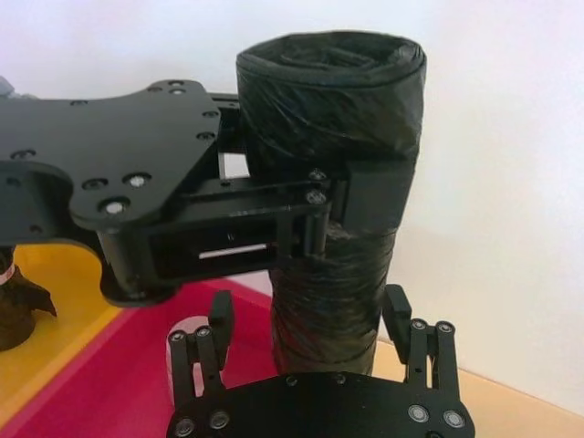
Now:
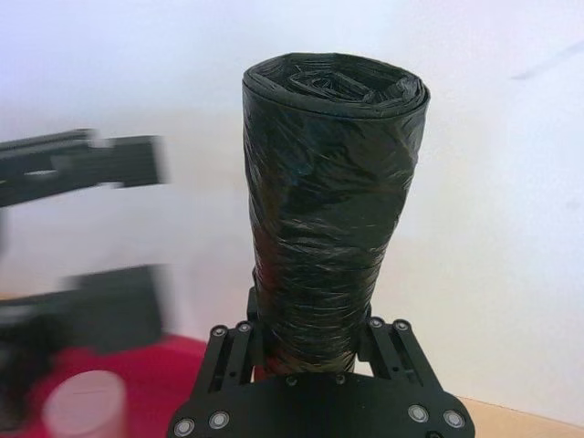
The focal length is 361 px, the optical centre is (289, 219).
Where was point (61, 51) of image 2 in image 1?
[221, 14]
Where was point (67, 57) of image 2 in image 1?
[225, 20]
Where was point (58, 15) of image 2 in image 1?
out of view
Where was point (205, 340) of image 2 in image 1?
hidden
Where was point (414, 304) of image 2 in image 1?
[528, 302]
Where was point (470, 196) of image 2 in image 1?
out of view
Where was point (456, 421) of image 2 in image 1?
on the gripper
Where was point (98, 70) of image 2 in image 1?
[251, 34]
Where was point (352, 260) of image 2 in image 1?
on the gripper
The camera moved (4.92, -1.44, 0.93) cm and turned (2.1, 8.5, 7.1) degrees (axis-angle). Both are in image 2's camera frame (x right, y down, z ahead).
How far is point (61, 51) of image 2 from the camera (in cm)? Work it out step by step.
In image 1: (221, 14)
Lens distortion: small
Corrected for the turn = (221, 14) rotated by (-2.1, -8.5, -7.1) degrees = (140, 36)
Shift in x = 140 - 61 = 79 px
Pixels from centre = 140 - 289 = -149 px
Depth = (focal length * move right - pixels from centre * move ahead) / shift = (361 * 4.92 - (-149) * 0.93) / 79 = (1776.12 - (-138.57)) / 79 = 1914.69 / 79 = 24.2 cm
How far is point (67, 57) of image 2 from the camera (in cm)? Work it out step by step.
In image 1: (225, 20)
Lens distortion: small
Corrected for the turn = (225, 20) rotated by (-2.1, -8.5, -7.1) degrees = (145, 42)
Shift in x = 145 - 67 = 78 px
Pixels from centre = 145 - 289 = -144 px
Depth = (focal length * move right - pixels from centre * move ahead) / shift = (361 * 4.92 - (-144) * 0.93) / 78 = (1776.12 - (-133.92)) / 78 = 1910.04 / 78 = 24.5 cm
